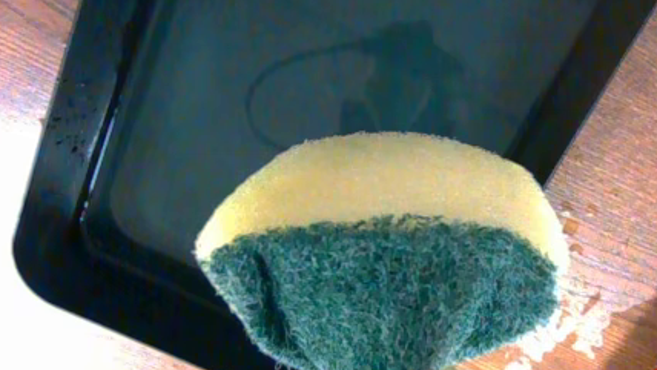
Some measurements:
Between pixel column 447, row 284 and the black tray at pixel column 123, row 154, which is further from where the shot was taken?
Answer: The black tray at pixel column 123, row 154, I'd say.
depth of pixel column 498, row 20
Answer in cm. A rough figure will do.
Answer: It's about 21 cm away.
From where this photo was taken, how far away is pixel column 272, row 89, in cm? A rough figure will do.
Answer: 23 cm, roughly.
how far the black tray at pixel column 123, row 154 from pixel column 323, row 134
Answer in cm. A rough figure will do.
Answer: It's about 9 cm.
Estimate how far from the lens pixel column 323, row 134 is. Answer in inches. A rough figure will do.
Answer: 9 in or so.
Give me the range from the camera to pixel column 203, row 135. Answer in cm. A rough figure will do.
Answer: It's roughly 24 cm from the lens.
